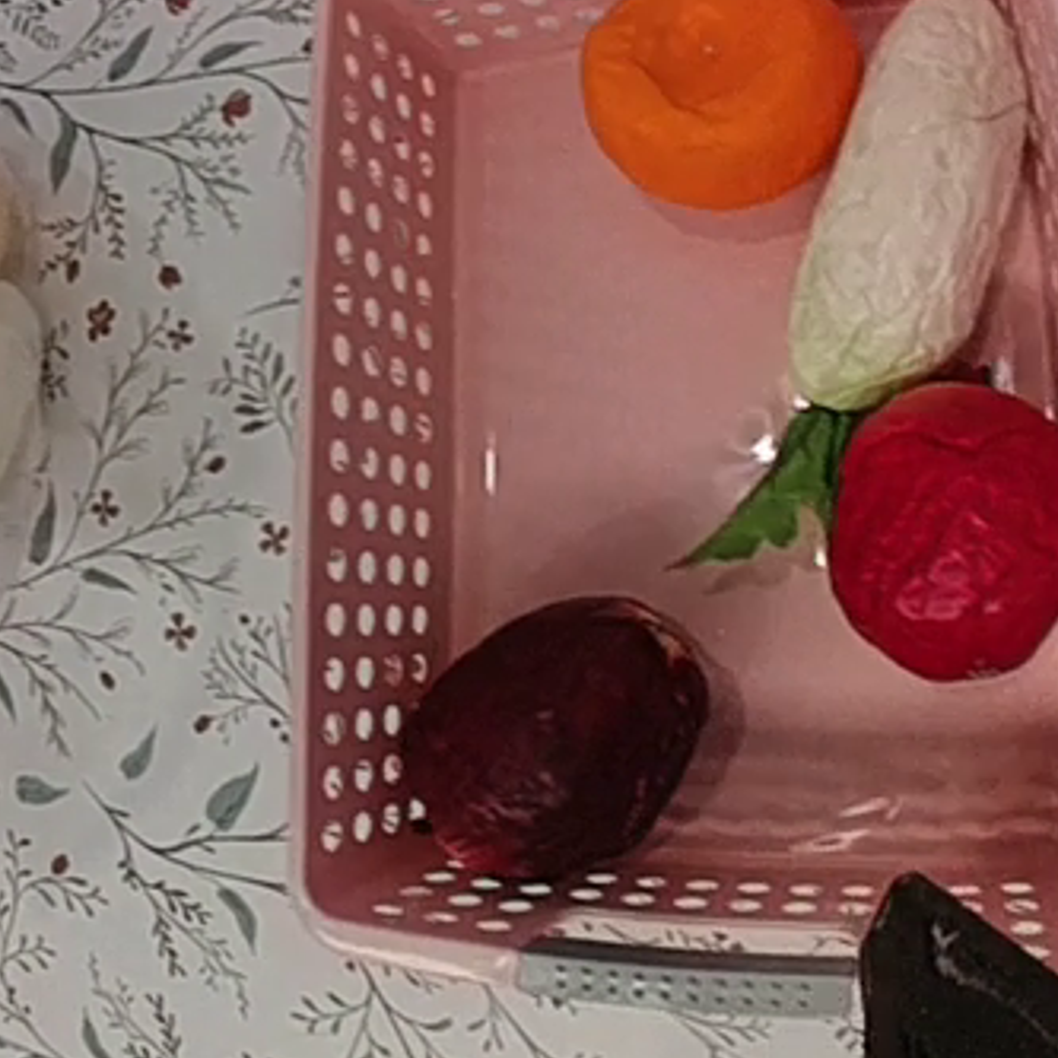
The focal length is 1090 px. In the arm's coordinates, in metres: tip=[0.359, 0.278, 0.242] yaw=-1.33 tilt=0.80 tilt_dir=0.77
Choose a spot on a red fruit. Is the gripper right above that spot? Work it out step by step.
Red fruit: pixel (964, 509)
Where the gripper would land: (765, 736)
Gap right in the image ≈ 0.059 m
Gap up in the image ≈ 0.053 m
Image right, in the arm's axes = (cos(yaw), sin(yaw)) = (cos(-1.33), sin(-1.33)) = (0.238, -0.971)
Image up, in the arm's axes = (-sin(yaw), cos(yaw)) = (0.971, 0.238)
Move = gap right * image right + gap up * image up = 0.059 * (0.238, -0.971) + 0.053 * (0.971, 0.238) = (0.066, -0.045) m
New position = tip + move = (0.359, 0.278) + (0.066, -0.045) = (0.425, 0.233) m
Length of the move = sqrt(0.066^2 + (-0.045)^2) = 0.080 m
Lined up (within 0.02 m)? 0.080 >= 0.02, so no
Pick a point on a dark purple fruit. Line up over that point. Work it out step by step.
Dark purple fruit: pixel (548, 748)
Where the gripper would land: (765, 736)
Gap right in the image ≈ -0.044 m
Gap up in the image ≈ 0.005 m
Image right, in the arm's axes = (cos(yaw), sin(yaw)) = (cos(-1.33), sin(-1.33)) = (0.238, -0.971)
Image up, in the arm's axes = (-sin(yaw), cos(yaw)) = (0.971, 0.238)
Move = gap right * image right + gap up * image up = -0.044 * (0.238, -0.971) + 0.005 * (0.971, 0.238) = (-0.006, 0.044) m
New position = tip + move = (0.359, 0.278) + (-0.006, 0.044) = (0.353, 0.322) m
Length of the move = sqrt((-0.006)^2 + 0.044^2) = 0.044 m
Lined up to begin with (within 0.02 m)? 0.044 >= 0.02, so no
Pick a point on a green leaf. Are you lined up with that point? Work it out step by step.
Green leaf: pixel (802, 478)
Where the gripper would land: (765, 736)
Gap right in the image ≈ 0.018 m
Gap up in the image ≈ 0.070 m
Image right, in the arm's axes = (cos(yaw), sin(yaw)) = (cos(-1.33), sin(-1.33)) = (0.238, -0.971)
Image up, in the arm's axes = (-sin(yaw), cos(yaw)) = (0.971, 0.238)
Move = gap right * image right + gap up * image up = 0.018 * (0.238, -0.971) + 0.070 * (0.971, 0.238) = (0.072, -0.001) m
New position = tip + move = (0.359, 0.278) + (0.072, -0.001) = (0.431, 0.277) m
Length of the move = sqrt(0.072^2 + (-0.001)^2) = 0.072 m
Lined up (within 0.02 m)? 0.072 >= 0.02, so no
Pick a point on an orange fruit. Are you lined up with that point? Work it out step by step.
Orange fruit: pixel (722, 65)
Where the gripper would land: (765, 736)
Gap right in the image ≈ 0.014 m, ignoring height (the point only appears left of the landing spot because of the viewpoint)
Gap up in the image ≈ 0.182 m
Image right, in the arm's axes = (cos(yaw), sin(yaw)) = (cos(-1.33), sin(-1.33)) = (0.238, -0.971)
Image up, in the arm's axes = (-sin(yaw), cos(yaw)) = (0.971, 0.238)
Move = gap right * image right + gap up * image up = 0.014 * (0.238, -0.971) + 0.182 * (0.971, 0.238) = (0.180, 0.030) m
New position = tip + move = (0.359, 0.278) + (0.180, 0.030) = (0.539, 0.308) m
Length of the move = sqrt(0.180^2 + 0.030^2) = 0.182 m
Lined up (within 0.02 m)? 0.182 >= 0.02, so no
